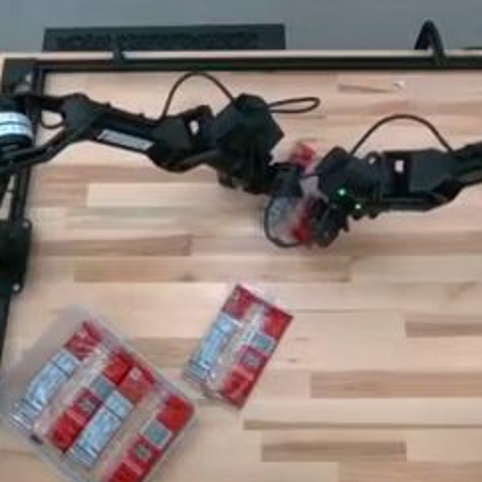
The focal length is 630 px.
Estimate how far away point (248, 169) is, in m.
0.98
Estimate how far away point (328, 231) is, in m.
0.96
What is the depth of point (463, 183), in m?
0.81
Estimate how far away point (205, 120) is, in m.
0.93
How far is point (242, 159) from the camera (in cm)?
97.7
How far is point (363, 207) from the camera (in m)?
0.93
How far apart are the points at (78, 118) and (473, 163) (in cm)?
48.1
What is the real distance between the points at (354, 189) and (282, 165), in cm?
14.0
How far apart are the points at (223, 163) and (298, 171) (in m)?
0.12
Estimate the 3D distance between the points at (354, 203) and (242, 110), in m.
0.22
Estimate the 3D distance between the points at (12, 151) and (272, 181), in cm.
39.0
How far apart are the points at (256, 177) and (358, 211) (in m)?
0.17
